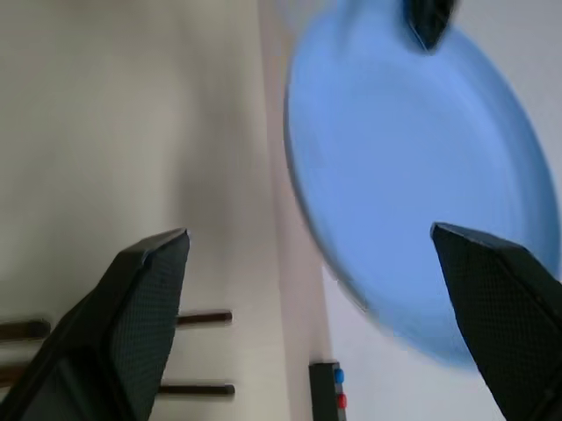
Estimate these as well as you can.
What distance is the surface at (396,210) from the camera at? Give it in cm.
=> 18.3 cm
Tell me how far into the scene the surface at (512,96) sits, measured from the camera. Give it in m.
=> 0.241 m
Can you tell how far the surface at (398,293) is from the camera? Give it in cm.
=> 15.9 cm
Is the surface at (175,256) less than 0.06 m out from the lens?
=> No
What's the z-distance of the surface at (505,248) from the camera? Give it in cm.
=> 7.4 cm
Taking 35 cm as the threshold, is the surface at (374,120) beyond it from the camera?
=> No
